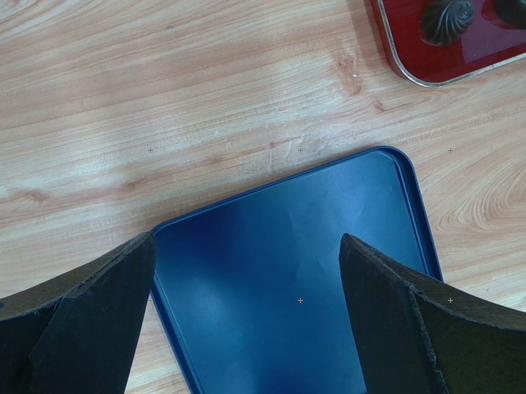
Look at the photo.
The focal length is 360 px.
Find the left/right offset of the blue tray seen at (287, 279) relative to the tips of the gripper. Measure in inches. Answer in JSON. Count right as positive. {"right_in": 1.1}
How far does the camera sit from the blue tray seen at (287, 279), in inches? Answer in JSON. {"answer_in": 9.6}
